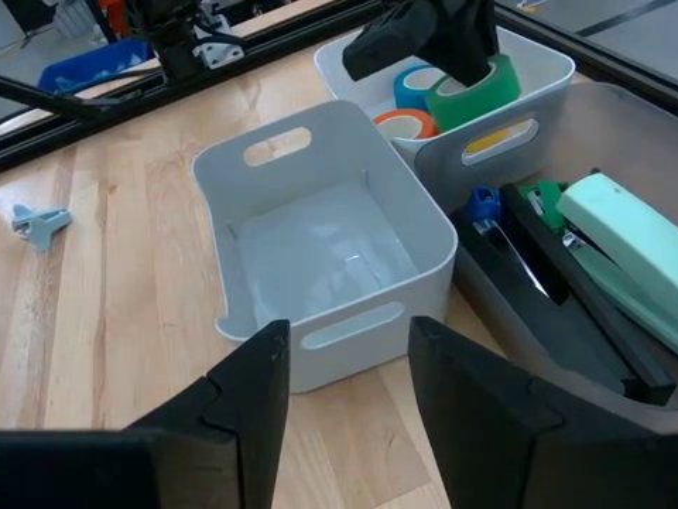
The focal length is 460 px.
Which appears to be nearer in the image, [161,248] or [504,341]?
[504,341]

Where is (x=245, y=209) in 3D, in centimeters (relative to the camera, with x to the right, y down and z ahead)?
(-8.3, -3.9, 39.6)

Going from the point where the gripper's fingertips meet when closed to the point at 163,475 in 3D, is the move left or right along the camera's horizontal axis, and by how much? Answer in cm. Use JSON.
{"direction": "left", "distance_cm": 1.6}

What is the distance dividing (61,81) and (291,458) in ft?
8.402

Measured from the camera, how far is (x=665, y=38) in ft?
6.547

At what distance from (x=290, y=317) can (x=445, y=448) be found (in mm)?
251

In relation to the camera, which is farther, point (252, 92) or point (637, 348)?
point (252, 92)

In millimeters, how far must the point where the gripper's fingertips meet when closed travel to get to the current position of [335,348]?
151

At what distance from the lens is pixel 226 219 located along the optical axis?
0.380 metres

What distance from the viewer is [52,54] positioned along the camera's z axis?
10.456 feet

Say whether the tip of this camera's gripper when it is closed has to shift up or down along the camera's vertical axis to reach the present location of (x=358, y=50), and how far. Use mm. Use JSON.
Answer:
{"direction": "up", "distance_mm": 144}

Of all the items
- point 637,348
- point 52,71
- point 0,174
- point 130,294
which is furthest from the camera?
point 52,71

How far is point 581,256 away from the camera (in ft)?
0.978

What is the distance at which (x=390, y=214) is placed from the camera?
36.0 centimetres

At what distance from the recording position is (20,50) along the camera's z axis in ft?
11.250

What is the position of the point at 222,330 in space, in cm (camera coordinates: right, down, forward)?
(-6.2, 4.0, 23.8)

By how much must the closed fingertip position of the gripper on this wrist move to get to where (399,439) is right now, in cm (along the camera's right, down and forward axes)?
(3.1, 8.5, 15.2)

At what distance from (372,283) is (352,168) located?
0.382 ft

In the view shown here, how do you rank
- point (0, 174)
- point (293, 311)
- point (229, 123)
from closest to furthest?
point (293, 311) → point (229, 123) → point (0, 174)

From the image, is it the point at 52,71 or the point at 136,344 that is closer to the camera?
the point at 136,344

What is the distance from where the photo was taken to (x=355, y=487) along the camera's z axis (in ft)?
0.814

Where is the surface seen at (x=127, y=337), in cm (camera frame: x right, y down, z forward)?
(-16.8, 6.6, 35.0)

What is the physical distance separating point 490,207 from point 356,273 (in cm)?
10.4

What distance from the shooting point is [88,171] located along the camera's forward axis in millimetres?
537

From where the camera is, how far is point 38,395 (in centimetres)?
32.9

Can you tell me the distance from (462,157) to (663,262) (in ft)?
0.425

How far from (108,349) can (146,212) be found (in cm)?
16.2
